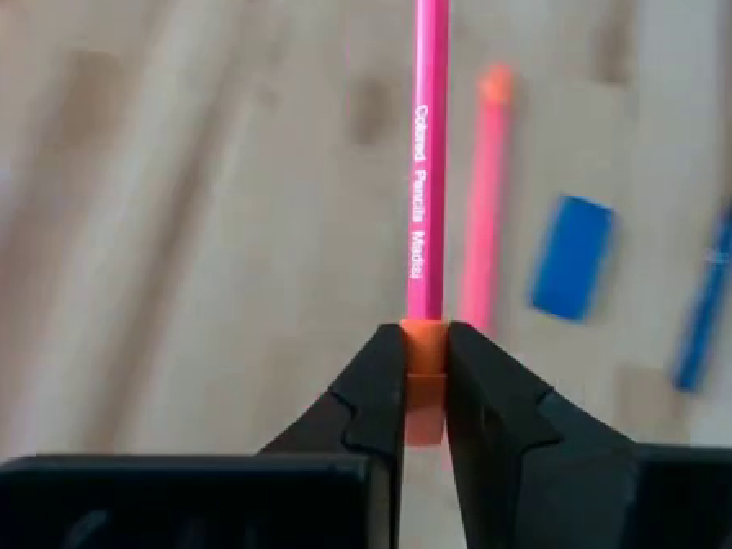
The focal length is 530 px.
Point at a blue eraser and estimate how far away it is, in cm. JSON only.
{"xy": [577, 244], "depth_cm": 22.0}
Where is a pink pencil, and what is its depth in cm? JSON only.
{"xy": [435, 2], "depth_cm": 11.3}
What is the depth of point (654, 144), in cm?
23.4
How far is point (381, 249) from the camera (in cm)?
22.4
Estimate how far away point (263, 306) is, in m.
0.219
